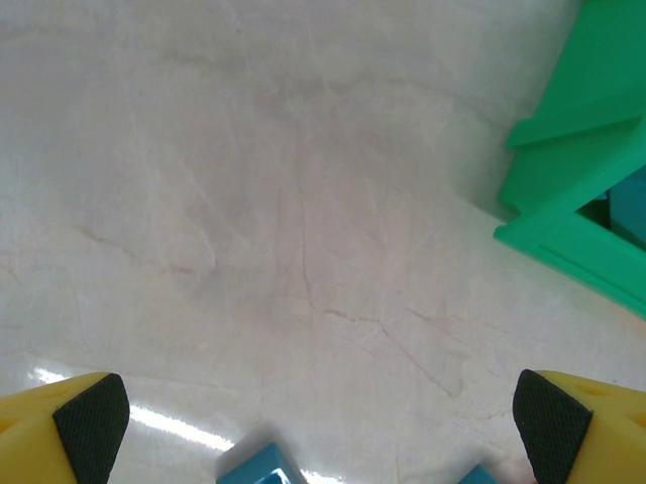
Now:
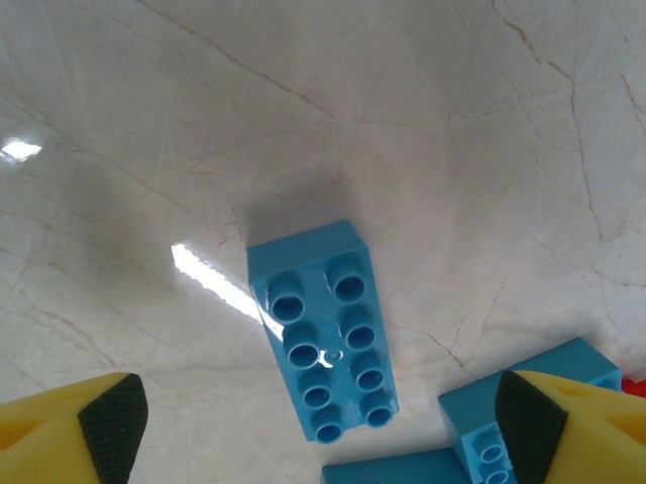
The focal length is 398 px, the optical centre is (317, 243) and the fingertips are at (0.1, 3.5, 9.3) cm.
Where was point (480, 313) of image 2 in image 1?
[391, 471]
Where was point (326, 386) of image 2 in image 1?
out of view
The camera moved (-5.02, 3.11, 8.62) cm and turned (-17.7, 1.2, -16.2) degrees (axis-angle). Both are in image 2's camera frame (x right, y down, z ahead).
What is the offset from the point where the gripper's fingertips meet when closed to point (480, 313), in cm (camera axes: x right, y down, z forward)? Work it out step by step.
Match in image 1: (391, 471)
Lens distortion: small
Corrected for the turn = (391, 471) rotated by (17.7, -1.2, 16.2) degrees = (332, 338)
Parallax in x = 332 − 480 = -148 px
Pixels from centre = 332 − 317 = 15 px
Depth = (focal length × move right − pixels from centre × move ahead) / parallax = (398 × (-5.02) − 15 × 8.62) / (-148) = (-1997.96 − 129.3) / (-148) = -2127.26 / (-148) = 14.4 cm
Right of the camera = (x − centre x) × depth / focal length = (480 − 317) × 14.4 / 398 = 5.9 cm
Down from the camera = (y − centre y) × depth / focal length = (313 − 243) × 14.4 / 398 = 2.5 cm
Offset = (right, down, depth) − fingertips = (5.9, 2.5, 14.4) − (0.1, 3.5, 9.3) = (5.8, -1.0, 5.1) cm
Between the fingers? no
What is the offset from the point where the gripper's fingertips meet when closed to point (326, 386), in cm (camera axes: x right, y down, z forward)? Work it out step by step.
Match in image 1: out of view, so can't triangulate
Depth ≈ 11.3 cm
Right of the camera = (x − centre x) × depth / focal length = (326 − 317) × 11.3 / 398 = 0.3 cm
Down from the camera = (y − centre y) × depth / focal length = (386 − 243) × 11.3 / 398 = 4.1 cm
Offset = (right, down, depth) − fingertips = (0.3, 4.1, 11.3) − (0.1, 3.5, 9.3) = (0.2, 0.6, 2.0) cm
Between the fingers? no
